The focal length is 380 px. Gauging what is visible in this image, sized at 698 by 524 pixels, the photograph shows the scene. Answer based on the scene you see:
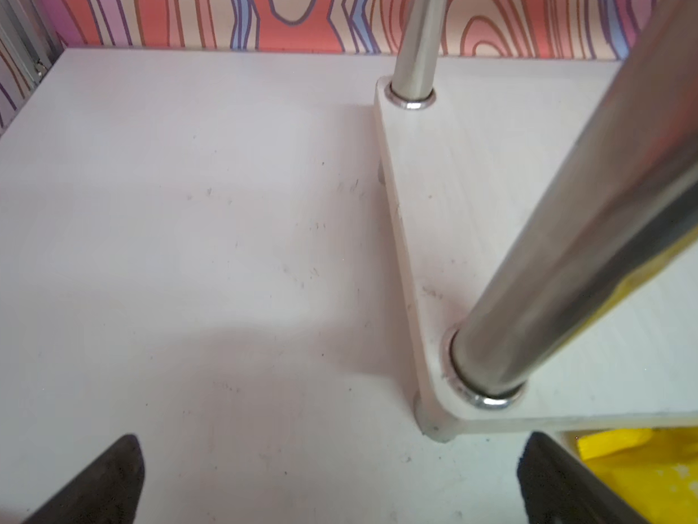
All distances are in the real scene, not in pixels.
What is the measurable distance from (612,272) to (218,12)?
0.43m

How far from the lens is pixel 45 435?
176mm

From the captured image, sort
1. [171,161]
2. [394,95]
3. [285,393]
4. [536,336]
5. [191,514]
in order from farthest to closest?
[171,161] > [394,95] > [285,393] > [191,514] > [536,336]

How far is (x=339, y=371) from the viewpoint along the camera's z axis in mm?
204

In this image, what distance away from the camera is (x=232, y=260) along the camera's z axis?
9.35 inches

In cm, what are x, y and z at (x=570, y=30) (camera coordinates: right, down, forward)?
(24.1, -23.7, 41.6)

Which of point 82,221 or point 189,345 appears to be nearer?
point 189,345

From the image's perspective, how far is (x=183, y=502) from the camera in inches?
6.60

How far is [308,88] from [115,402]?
27.9 cm

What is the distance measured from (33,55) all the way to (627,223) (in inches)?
20.26

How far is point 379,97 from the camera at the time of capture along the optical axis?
0.750ft

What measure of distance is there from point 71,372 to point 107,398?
25 millimetres

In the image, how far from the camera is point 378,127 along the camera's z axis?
22.6 cm

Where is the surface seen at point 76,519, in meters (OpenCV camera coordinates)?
(-0.054, 0.047, 0.074)

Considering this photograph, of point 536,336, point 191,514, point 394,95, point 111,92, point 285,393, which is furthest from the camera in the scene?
point 111,92

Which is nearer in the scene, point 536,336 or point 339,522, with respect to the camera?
point 536,336

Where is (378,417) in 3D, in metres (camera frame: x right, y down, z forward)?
(0.014, 0.072, 0.194)

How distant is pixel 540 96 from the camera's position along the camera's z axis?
0.791 ft

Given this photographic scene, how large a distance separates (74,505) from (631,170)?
11.8 centimetres

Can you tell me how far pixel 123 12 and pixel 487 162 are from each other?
15.59 inches

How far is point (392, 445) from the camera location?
18.8 centimetres

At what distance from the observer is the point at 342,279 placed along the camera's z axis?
23.6cm

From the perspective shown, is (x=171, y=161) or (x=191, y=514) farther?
(x=171, y=161)
